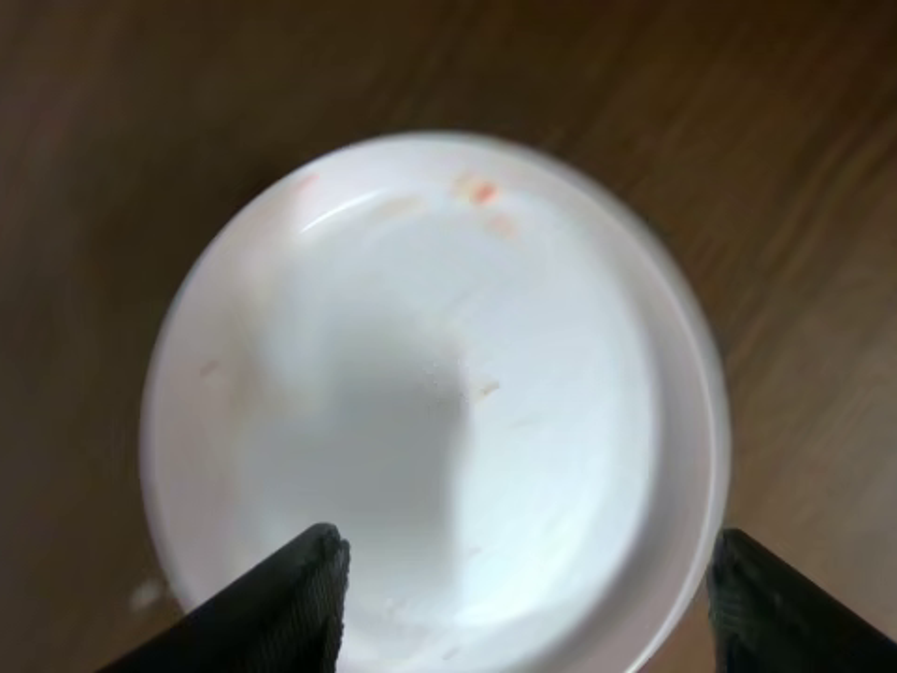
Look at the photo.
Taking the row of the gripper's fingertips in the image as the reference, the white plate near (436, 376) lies above it.
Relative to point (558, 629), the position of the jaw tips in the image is higher.
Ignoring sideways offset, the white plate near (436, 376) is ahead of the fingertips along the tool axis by 10.2 cm.
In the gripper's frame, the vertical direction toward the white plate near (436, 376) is down.
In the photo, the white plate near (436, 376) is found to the left of the gripper.
